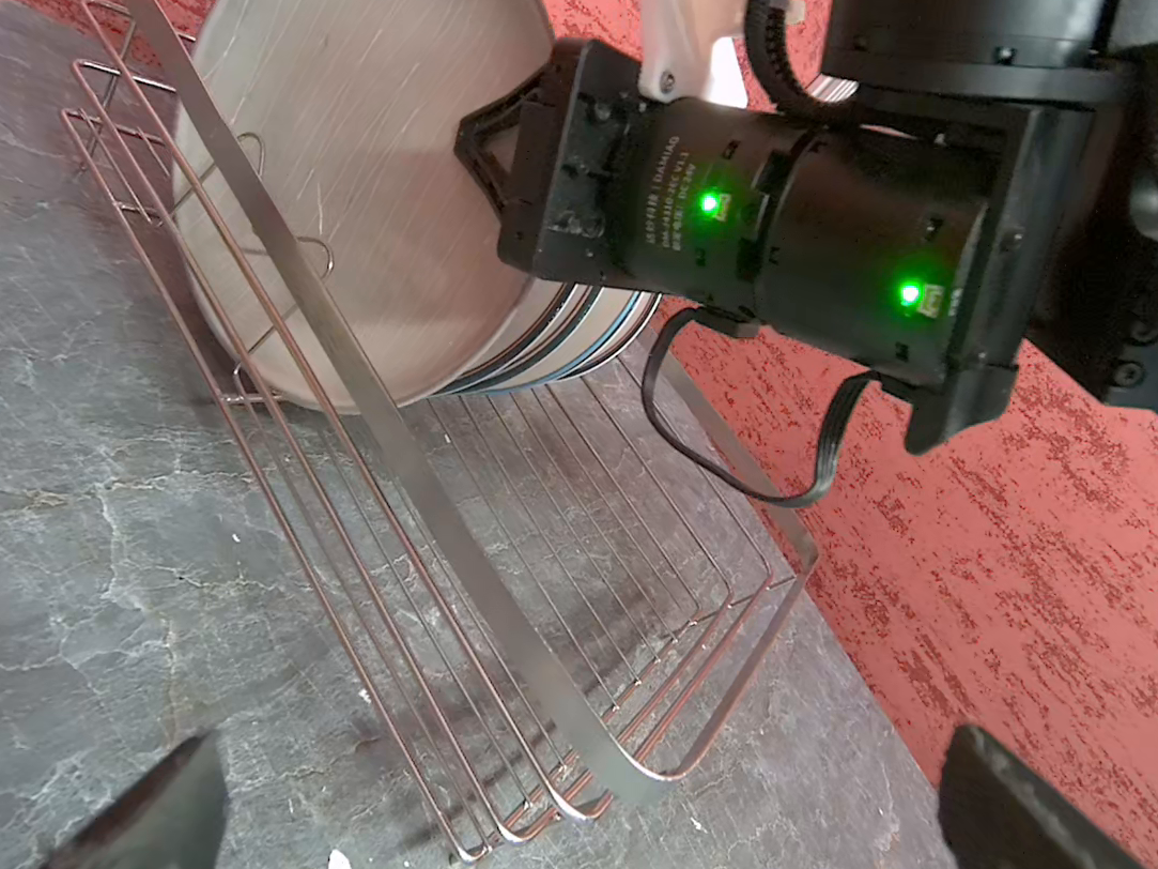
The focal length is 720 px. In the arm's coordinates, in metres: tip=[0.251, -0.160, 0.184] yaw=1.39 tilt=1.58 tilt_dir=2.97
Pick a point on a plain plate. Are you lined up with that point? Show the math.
Plain plate: at (365, 142)
Going straight down, the gripper lands: below the picture
Offset right in the picture ~ -0.087 m
Offset up in the picture ~ 0.276 m
Picture right, in the arm's axes = (cos(yaw), sin(yaw)) = (cos(1.39), sin(1.39)) = (0.180, 0.984)
Picture up, in the arm's axes = (-sin(yaw), cos(yaw)) = (-0.984, 0.180)
Move = offset right * picture right + offset up * picture up = -0.087 * (0.180, 0.984) + 0.276 * (-0.984, 0.180) = (-0.287, -0.036) m
New position = tip + move = (0.251, -0.160) + (-0.287, -0.036) = (-0.036, -0.196) m
Distance to move = sqrt((-0.287)**2 + (-0.036)**2) = 0.289 m
Lined up (within 0.02 m)? 0.289 >= 0.02, so no
